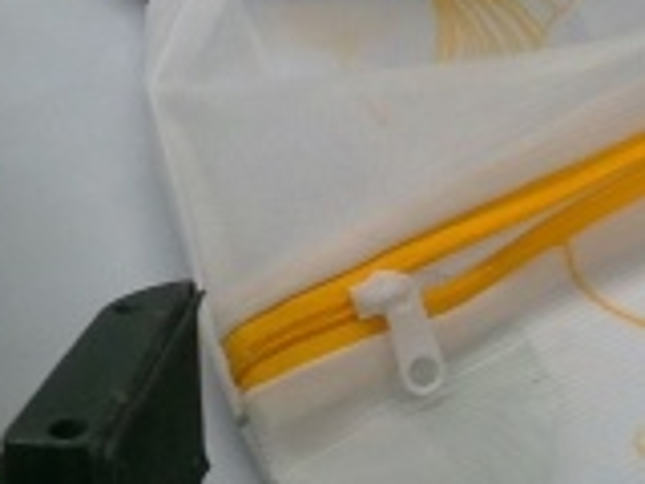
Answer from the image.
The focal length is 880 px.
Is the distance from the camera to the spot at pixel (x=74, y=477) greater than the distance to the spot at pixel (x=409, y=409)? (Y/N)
N
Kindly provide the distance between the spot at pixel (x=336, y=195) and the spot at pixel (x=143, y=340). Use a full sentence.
The spot at pixel (x=143, y=340) lies at a distance from the spot at pixel (x=336, y=195) of about 0.099 metres.
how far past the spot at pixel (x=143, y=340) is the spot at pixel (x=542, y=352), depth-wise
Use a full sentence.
The spot at pixel (x=542, y=352) is more remote from the camera than the spot at pixel (x=143, y=340) by 0.080 metres.
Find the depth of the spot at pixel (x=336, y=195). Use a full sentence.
From where the picture was taken, the spot at pixel (x=336, y=195) is about 0.178 metres away.
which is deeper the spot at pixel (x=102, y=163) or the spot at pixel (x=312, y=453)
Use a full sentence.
Of the two, the spot at pixel (x=102, y=163) and the spot at pixel (x=312, y=453), the farther is the spot at pixel (x=102, y=163).
